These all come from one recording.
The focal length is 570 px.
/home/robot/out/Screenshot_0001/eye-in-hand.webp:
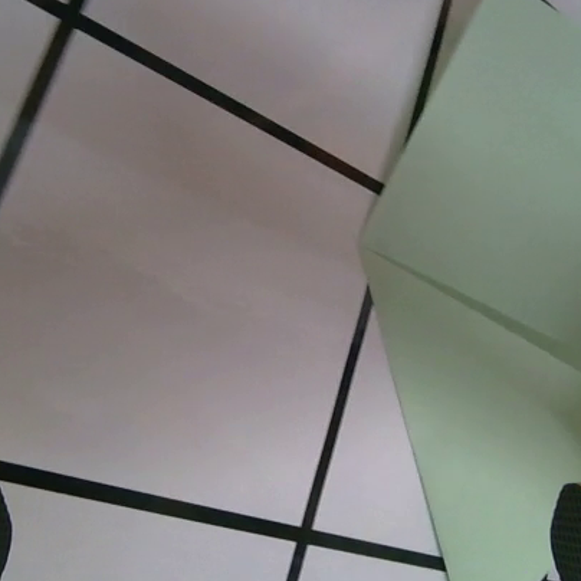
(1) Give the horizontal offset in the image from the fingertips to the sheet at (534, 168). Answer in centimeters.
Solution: About 9.1 cm to the right.
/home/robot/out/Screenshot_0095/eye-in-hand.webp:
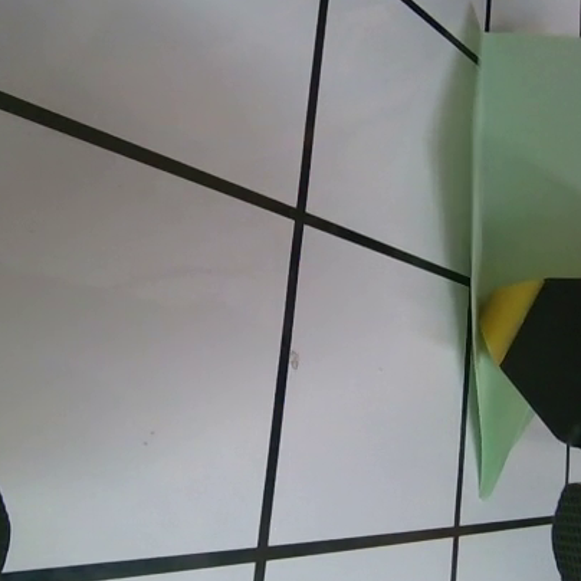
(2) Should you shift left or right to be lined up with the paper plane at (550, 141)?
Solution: right
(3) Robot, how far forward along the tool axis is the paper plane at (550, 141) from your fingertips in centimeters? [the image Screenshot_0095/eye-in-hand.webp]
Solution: Approximately 19.7 cm.
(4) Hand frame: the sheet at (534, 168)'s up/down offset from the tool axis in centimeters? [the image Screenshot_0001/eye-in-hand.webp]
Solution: Should be 2.5 cm up.
